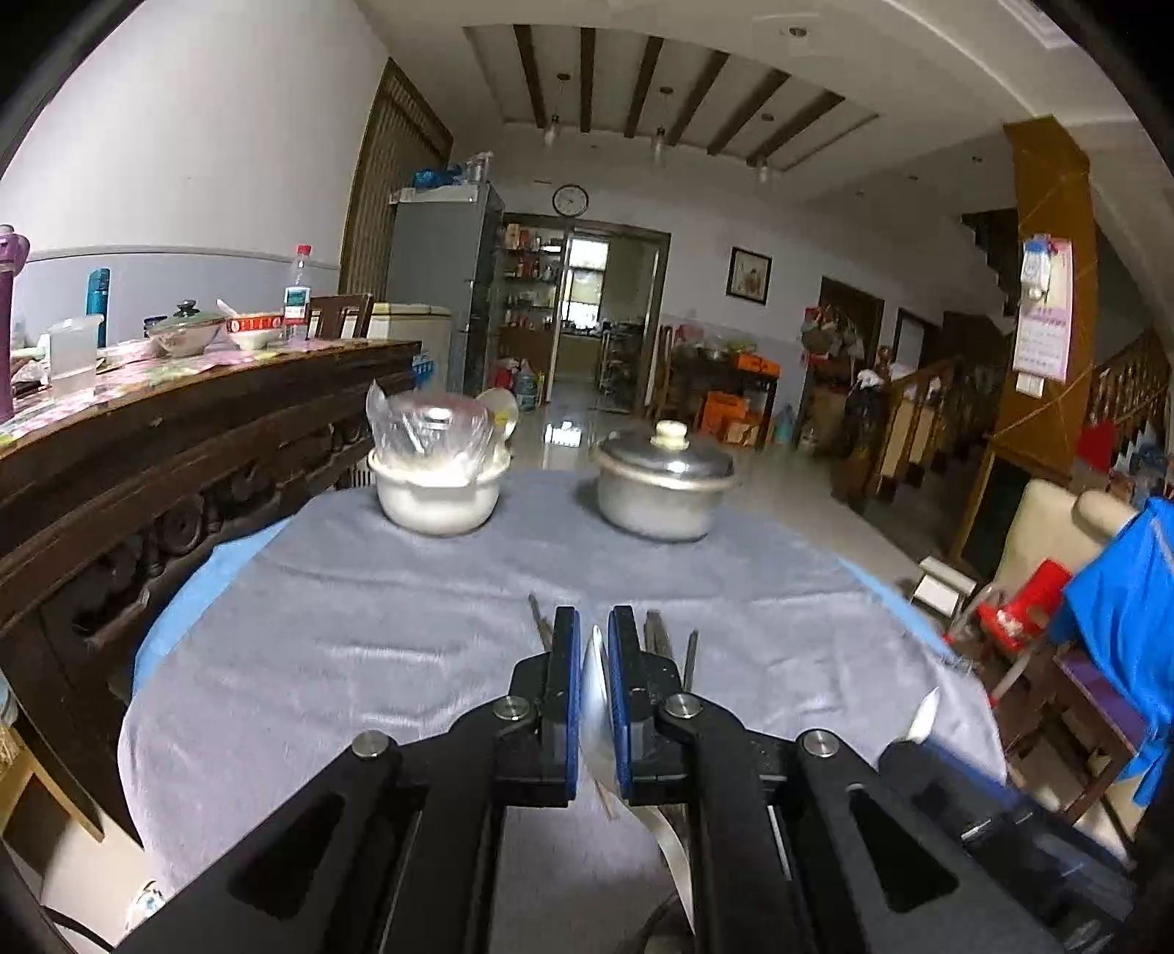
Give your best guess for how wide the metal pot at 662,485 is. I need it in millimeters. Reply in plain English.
I'd say 191 millimetres.
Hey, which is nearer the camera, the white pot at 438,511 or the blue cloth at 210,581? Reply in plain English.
The blue cloth is closer.
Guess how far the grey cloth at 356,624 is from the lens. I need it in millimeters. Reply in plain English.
Close to 362 millimetres.
